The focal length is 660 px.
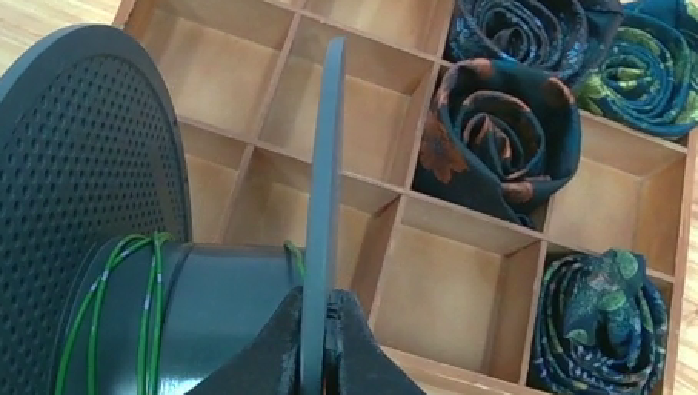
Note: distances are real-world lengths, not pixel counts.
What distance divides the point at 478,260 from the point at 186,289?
265 mm

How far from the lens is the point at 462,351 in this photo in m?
0.382

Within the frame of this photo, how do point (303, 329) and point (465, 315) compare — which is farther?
point (465, 315)

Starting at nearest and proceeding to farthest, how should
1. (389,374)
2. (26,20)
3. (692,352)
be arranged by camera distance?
(389,374) < (26,20) < (692,352)

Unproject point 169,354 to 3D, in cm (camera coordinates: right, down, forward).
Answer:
(-4.3, 3.7, 15.6)

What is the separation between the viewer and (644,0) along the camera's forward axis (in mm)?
416

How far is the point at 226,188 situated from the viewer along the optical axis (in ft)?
1.246

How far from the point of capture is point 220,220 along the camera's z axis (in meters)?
0.360

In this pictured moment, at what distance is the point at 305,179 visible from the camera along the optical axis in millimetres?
369

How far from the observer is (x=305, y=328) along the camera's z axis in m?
0.111

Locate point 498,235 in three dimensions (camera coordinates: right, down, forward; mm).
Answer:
(86, 22, 378)

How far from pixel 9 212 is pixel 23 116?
21 millimetres

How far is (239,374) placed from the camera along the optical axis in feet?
0.310

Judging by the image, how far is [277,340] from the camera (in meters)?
0.110

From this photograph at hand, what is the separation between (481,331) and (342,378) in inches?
12.26

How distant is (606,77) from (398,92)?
0.132 metres

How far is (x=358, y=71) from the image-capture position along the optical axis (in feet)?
1.357

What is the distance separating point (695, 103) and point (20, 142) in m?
0.394

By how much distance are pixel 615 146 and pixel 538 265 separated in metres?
0.111

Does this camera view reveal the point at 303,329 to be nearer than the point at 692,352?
Yes

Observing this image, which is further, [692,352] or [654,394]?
[692,352]

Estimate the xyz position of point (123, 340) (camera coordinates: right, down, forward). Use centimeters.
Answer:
(-5.4, 3.4, 15.6)

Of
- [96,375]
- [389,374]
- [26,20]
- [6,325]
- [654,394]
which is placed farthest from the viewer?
[26,20]
